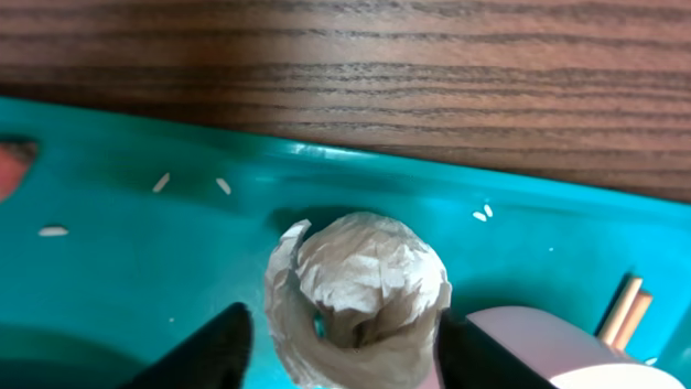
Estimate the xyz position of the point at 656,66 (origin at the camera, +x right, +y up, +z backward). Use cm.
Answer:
(11.5, 4.7, -13.1)

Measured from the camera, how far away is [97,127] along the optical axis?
0.091 m

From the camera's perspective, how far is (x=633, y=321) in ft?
0.547

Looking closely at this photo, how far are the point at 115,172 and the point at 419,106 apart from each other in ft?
0.312

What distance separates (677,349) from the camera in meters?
0.187

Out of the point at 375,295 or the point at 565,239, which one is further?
the point at 565,239

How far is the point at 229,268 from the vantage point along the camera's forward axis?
123 millimetres

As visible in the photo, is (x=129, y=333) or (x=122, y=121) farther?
(x=129, y=333)

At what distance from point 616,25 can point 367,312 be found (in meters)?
0.128

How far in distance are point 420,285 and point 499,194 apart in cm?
4.6

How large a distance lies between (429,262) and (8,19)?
0.421 feet

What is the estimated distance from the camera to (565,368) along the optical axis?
0.105 metres

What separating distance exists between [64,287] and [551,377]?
0.498ft

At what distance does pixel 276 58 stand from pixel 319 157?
31 mm

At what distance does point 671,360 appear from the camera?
0.189 metres

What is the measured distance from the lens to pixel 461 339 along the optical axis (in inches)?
3.01

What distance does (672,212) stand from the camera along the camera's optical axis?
14.4cm

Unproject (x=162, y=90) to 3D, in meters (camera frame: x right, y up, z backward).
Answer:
(-0.052, 0.029, -0.101)

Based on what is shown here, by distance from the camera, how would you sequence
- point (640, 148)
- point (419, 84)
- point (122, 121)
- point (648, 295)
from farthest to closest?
1. point (648, 295)
2. point (640, 148)
3. point (419, 84)
4. point (122, 121)

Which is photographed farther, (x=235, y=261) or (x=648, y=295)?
(x=648, y=295)

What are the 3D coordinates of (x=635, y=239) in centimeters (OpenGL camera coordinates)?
(12.9, -2.0, -15.7)

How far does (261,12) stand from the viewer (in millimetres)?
99

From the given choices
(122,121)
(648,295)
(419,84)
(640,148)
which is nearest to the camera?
(122,121)
